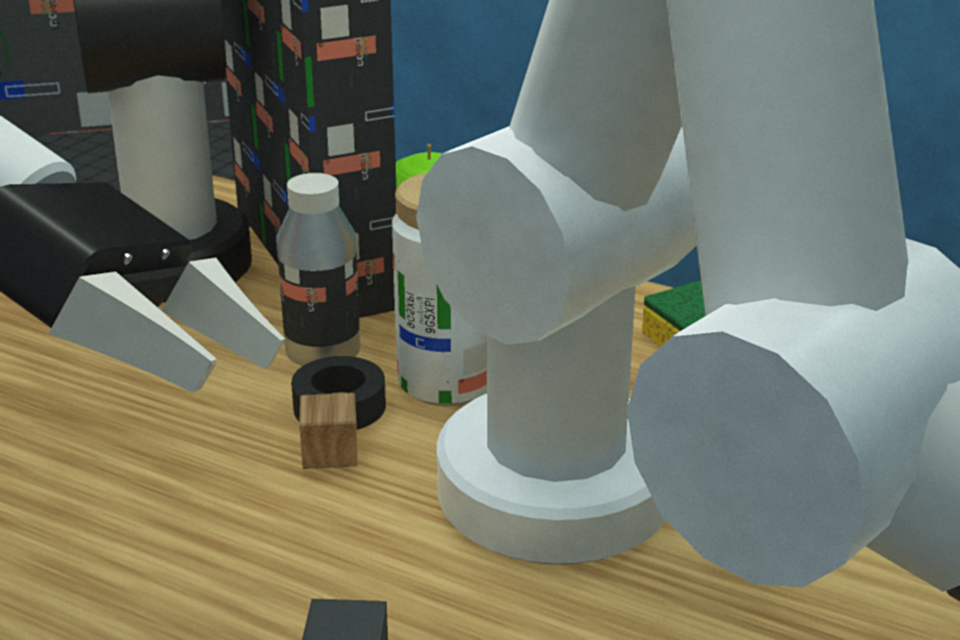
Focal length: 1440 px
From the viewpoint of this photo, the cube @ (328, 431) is 78 centimetres away.
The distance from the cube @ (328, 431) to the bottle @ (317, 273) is 12 centimetres.
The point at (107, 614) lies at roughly 69 centimetres from the camera.
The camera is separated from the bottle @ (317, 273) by 86 centimetres.
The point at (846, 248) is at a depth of 49 centimetres.
